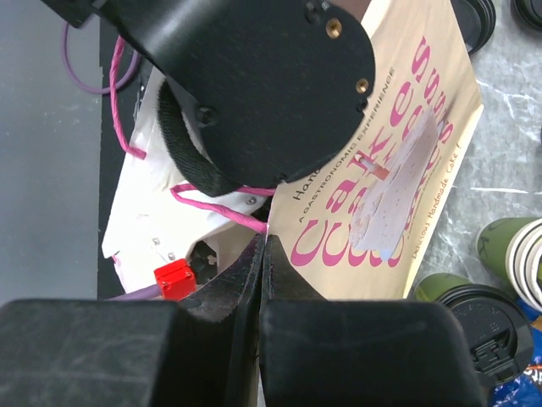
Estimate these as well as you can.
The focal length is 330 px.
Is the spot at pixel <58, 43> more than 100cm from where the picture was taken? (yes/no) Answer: no
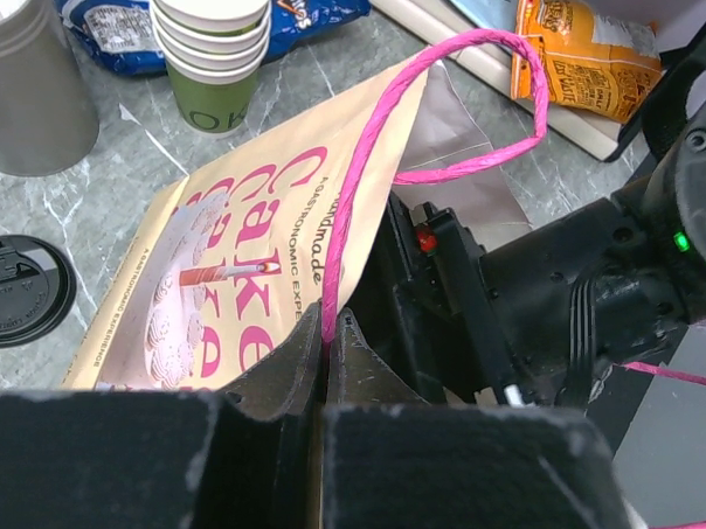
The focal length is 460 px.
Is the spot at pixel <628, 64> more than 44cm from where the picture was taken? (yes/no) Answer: yes
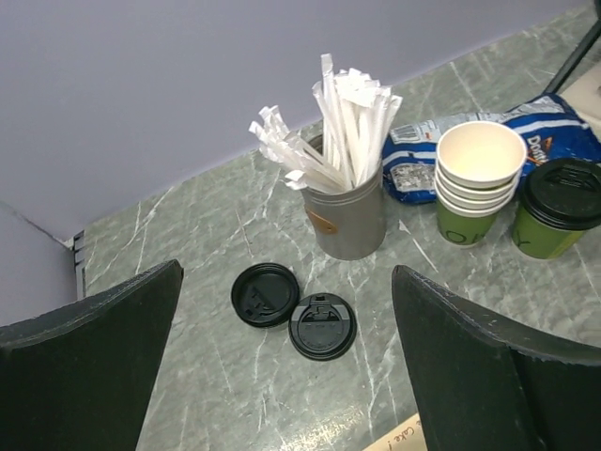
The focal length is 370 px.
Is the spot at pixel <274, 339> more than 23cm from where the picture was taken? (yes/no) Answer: yes
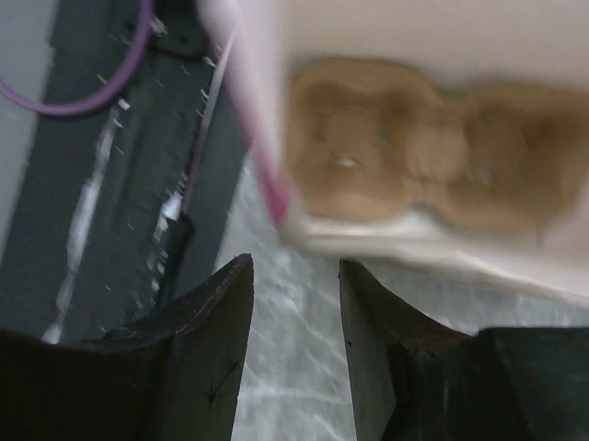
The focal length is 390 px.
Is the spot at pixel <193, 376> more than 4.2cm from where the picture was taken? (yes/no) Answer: yes
